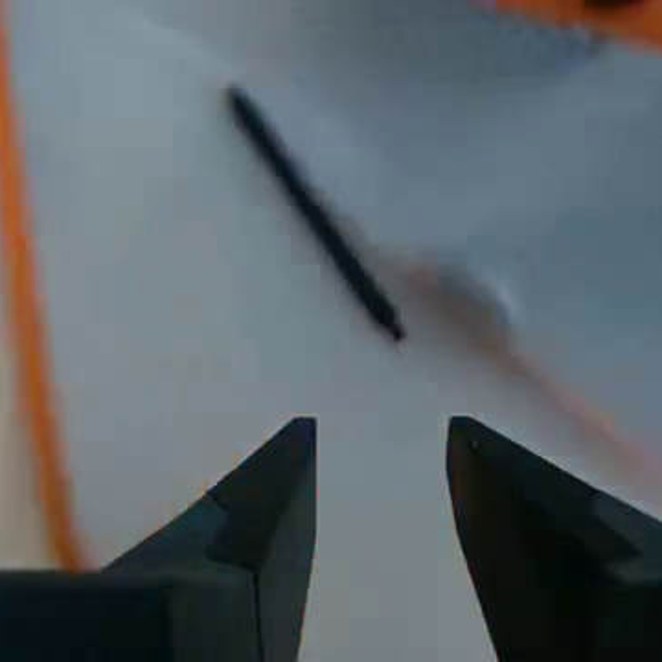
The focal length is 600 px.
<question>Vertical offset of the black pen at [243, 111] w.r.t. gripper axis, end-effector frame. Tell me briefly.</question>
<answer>I'd say 0.055 meters up.</answer>
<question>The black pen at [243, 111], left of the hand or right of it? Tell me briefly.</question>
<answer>From what I can see, left.</answer>
